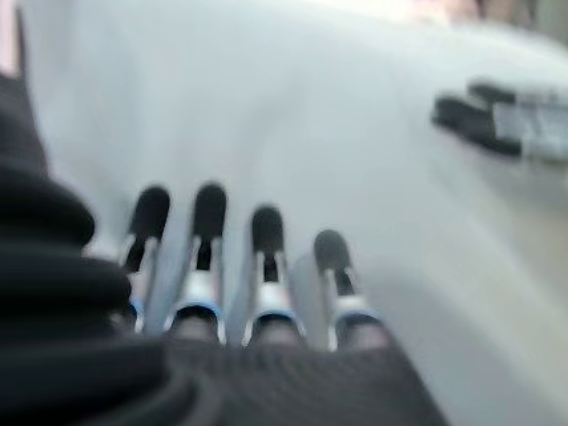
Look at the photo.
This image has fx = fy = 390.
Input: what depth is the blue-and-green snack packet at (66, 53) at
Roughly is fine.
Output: I'd need a view that shows the blue-and-green snack packet, and this one doesn't.
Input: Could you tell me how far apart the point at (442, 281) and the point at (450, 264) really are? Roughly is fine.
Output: Going straight from the point at (442, 281) to the point at (450, 264) covers 1 cm.
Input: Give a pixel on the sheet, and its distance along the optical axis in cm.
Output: (331, 121), 21 cm
